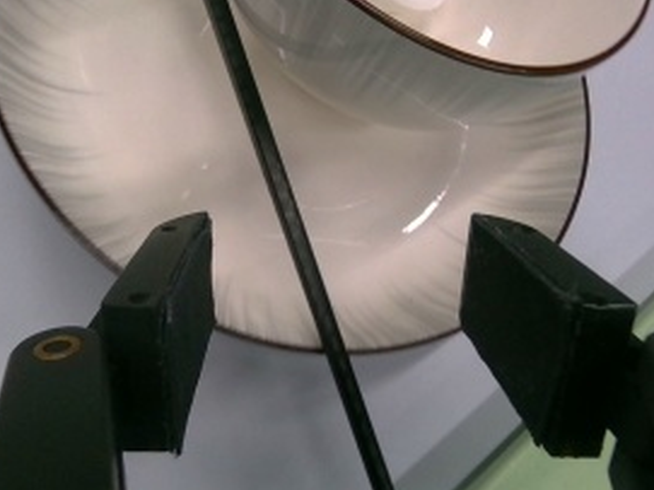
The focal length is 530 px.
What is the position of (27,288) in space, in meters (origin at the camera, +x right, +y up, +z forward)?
(-0.081, -0.012, 0.135)

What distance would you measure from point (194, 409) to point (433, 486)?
0.247 feet

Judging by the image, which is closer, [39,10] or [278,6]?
[278,6]

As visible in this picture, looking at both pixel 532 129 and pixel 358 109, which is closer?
pixel 358 109

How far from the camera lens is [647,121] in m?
0.235

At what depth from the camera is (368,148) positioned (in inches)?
6.84

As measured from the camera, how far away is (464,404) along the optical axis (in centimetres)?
17.1

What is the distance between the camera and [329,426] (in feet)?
0.507

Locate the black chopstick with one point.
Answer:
(288,216)

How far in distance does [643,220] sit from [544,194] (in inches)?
2.99

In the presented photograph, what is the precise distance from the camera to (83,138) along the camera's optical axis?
0.140 metres

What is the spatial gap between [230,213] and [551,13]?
10.9 centimetres

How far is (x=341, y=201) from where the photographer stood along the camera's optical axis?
16.6 cm

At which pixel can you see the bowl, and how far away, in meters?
[500, 13], 0.166 meters

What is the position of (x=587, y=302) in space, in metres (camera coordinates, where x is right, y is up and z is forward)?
(0.035, -0.008, 0.073)

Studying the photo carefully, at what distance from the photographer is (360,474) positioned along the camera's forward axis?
0.503 feet

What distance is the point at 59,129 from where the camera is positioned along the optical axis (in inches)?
5.31

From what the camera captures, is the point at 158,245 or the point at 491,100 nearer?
the point at 158,245

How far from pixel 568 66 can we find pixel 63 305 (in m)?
0.137
